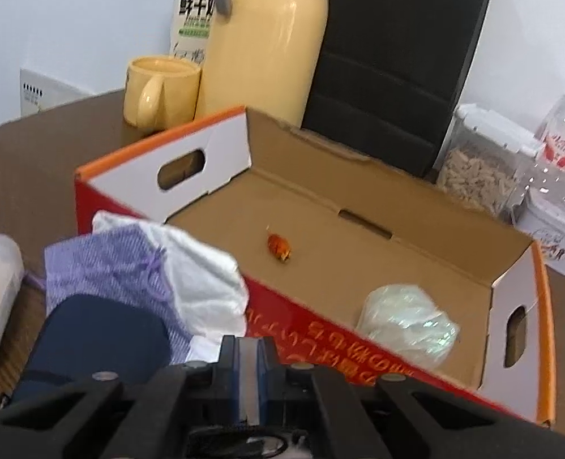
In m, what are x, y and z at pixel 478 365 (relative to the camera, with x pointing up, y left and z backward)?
(-0.106, -0.159, -0.299)

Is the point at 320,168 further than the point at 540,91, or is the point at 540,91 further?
the point at 540,91

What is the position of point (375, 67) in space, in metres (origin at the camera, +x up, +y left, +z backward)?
(0.215, -0.126, -0.524)

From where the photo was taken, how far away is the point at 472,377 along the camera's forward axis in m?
0.29

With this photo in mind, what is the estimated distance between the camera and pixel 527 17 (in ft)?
1.55

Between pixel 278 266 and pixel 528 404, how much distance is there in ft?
0.71

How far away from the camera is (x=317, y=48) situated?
0.48m

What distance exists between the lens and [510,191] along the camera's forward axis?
0.47 meters

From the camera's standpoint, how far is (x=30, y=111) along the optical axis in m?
1.15

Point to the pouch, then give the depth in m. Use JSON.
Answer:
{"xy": [105, 269], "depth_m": 0.237}

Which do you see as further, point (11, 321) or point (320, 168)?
point (320, 168)

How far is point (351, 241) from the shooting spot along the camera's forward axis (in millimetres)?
398

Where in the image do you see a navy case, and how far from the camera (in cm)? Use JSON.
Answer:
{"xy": [102, 348], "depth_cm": 19.7}

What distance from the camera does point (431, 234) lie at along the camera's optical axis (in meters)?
0.40

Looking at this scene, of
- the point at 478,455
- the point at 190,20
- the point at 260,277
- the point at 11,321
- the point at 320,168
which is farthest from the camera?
the point at 190,20

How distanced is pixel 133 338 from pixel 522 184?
1.692 ft

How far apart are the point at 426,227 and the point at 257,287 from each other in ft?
0.80

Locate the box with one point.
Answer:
[345, 359]

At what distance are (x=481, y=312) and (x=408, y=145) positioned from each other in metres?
0.26

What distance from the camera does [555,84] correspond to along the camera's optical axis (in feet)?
1.62
